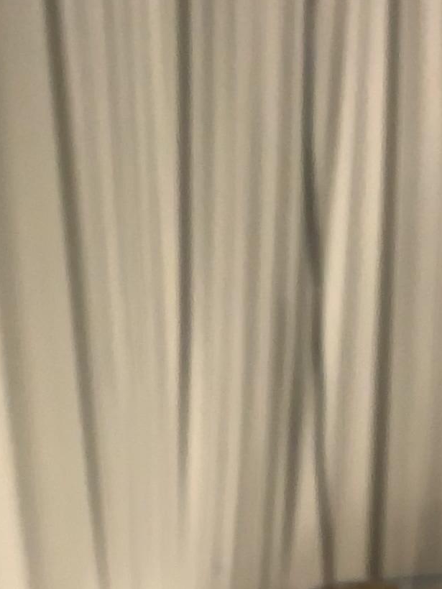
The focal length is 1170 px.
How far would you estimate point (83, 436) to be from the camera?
1832mm

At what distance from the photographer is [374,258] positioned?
2095 millimetres

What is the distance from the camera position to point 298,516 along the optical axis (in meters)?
2.07

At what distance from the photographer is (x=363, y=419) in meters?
2.13

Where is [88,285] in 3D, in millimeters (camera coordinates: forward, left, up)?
(1798, 204, 14)

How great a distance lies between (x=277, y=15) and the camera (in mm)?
1919

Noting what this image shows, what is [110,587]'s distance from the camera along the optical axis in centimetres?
188

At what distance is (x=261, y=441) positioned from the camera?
1997 millimetres

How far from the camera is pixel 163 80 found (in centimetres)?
182

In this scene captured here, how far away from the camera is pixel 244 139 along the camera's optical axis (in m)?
1.91

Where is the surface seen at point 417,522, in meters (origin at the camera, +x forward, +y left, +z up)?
(2.24, -0.38, -0.44)
